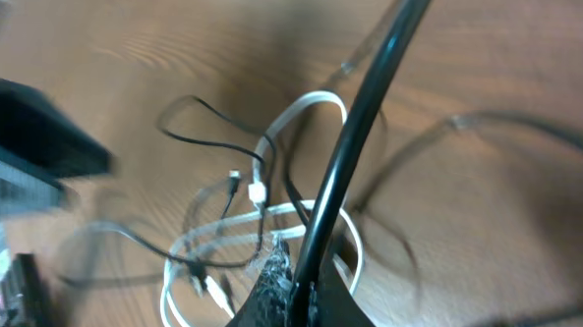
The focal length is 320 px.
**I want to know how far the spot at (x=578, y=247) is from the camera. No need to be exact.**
Maybe 157 mm.

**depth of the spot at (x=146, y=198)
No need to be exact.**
Its depth is about 401 mm.

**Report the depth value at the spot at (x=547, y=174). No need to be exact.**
The depth is 174 mm.

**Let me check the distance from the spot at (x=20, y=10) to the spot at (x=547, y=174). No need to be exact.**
Straight line: 971 mm.

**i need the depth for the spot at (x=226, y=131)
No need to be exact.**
355 mm from the camera.

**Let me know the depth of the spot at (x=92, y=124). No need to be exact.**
I'd estimate 608 mm.

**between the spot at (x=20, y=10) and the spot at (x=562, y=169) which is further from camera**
It's the spot at (x=20, y=10).

